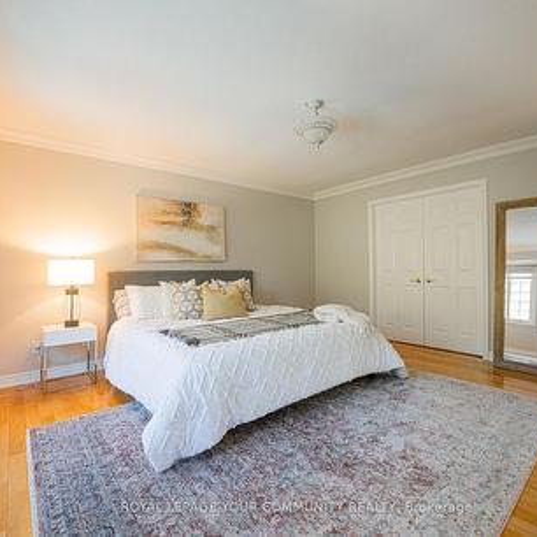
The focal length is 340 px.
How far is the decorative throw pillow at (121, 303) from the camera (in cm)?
346.1
